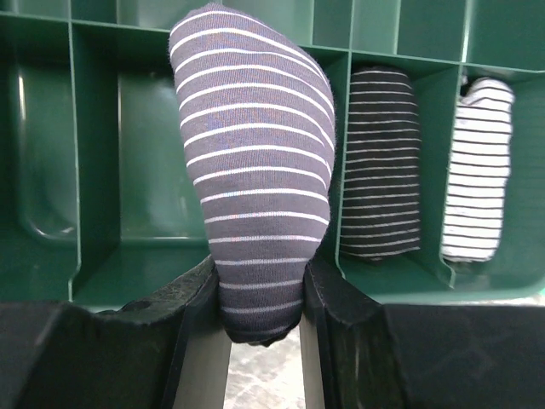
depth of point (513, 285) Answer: I'd say 17.9 centimeters.
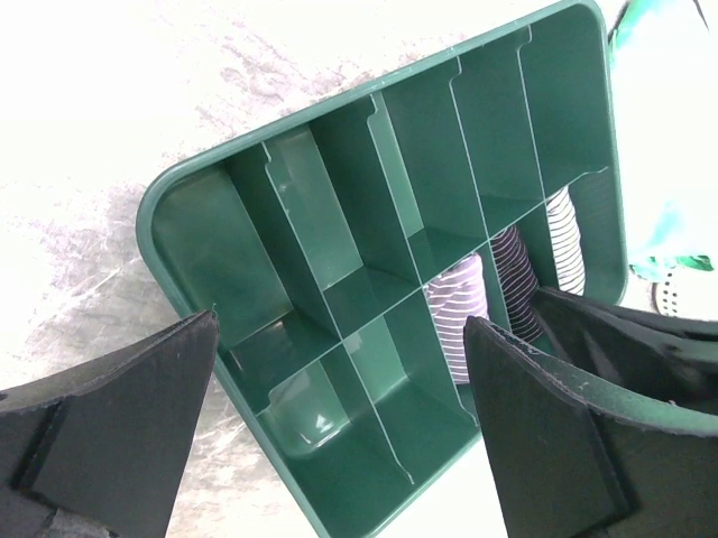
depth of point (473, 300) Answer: I'd say 30.0 centimeters.
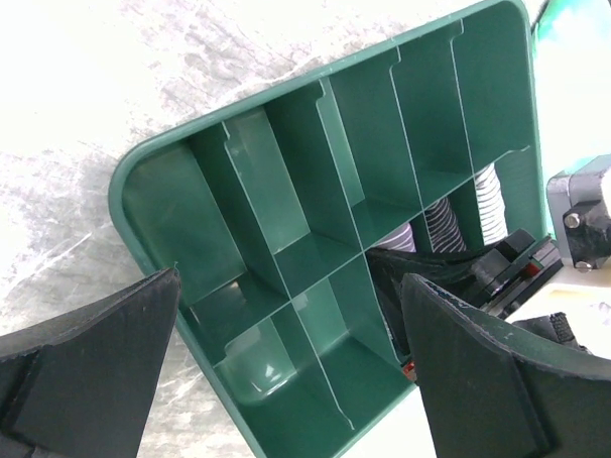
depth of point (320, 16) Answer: I'd say 28.7 centimeters.
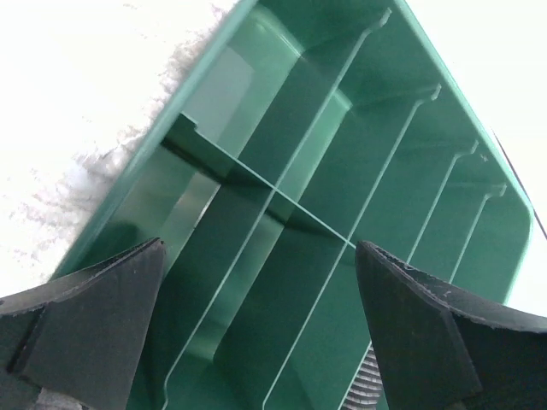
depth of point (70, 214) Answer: I'd say 18.0 centimeters.
